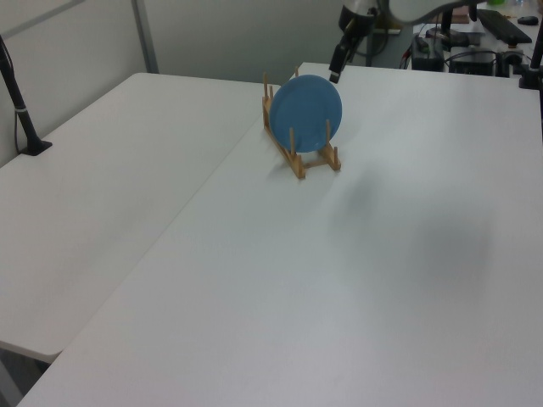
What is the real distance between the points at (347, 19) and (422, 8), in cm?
20.4
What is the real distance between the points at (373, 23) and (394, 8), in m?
0.169
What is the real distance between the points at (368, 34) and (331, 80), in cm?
12.8
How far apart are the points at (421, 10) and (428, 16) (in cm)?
2.0
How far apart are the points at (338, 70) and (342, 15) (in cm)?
11.0
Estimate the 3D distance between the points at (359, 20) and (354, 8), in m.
0.031
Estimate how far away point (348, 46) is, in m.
1.083
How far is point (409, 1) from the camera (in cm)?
87.2
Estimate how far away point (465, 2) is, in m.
0.859
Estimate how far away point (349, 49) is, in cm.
109.9
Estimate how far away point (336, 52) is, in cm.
107.5
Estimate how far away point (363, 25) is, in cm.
104.6
